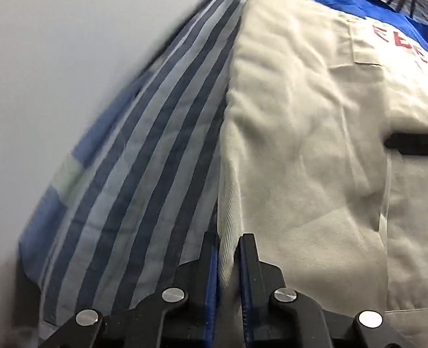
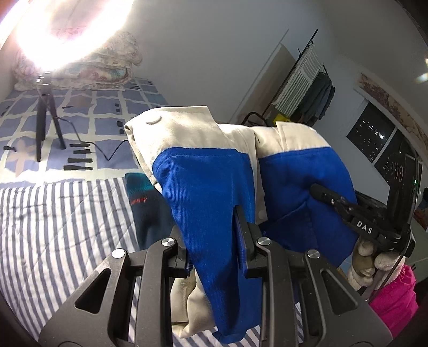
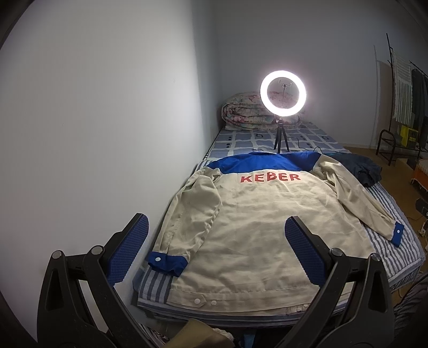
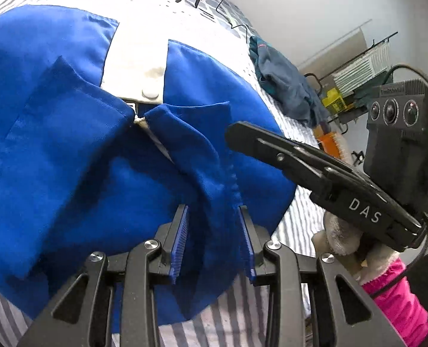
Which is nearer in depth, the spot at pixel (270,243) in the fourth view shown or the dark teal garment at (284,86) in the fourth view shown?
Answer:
the spot at pixel (270,243) in the fourth view shown
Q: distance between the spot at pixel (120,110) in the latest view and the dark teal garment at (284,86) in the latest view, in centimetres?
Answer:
around 42.1 cm
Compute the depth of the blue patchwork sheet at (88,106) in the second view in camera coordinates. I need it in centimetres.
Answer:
around 46.4 cm
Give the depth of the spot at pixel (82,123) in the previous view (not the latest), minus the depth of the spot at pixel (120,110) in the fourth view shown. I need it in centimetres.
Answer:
11.6 cm
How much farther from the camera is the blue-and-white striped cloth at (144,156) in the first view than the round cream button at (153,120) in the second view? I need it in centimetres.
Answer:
8.5 cm
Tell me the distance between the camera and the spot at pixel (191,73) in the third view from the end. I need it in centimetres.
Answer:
around 125.0 cm
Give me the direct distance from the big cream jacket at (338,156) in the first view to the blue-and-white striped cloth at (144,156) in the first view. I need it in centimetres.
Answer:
around 15.5 cm
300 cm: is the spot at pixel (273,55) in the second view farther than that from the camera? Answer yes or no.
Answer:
no
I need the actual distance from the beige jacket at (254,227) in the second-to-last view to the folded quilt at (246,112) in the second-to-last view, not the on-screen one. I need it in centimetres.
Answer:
around 109.7 cm
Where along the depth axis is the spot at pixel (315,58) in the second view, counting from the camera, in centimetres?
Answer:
around 137.8 cm
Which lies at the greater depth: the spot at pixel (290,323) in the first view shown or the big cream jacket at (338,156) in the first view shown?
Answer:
the big cream jacket at (338,156) in the first view shown
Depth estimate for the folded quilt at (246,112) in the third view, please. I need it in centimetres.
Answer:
around 131.0 cm
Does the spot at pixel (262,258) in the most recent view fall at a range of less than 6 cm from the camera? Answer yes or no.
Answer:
no
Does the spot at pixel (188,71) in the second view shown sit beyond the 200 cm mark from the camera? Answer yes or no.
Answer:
no
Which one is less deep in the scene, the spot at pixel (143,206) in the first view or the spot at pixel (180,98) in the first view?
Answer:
the spot at pixel (143,206) in the first view
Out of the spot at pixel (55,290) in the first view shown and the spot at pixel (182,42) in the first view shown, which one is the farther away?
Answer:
the spot at pixel (182,42) in the first view shown
